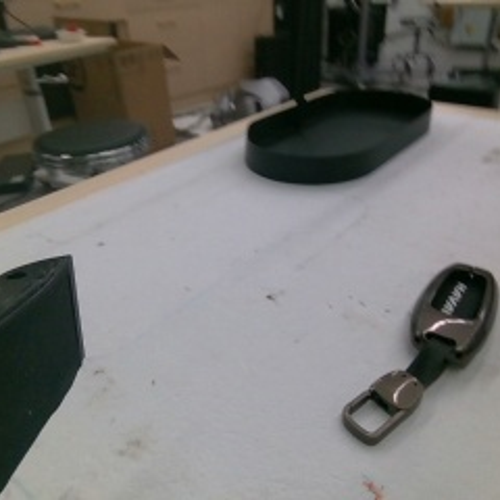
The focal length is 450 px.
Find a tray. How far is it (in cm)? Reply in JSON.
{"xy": [321, 142], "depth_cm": 55.4}
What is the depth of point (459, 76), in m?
3.341
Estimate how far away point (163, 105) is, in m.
2.351
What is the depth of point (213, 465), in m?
0.202
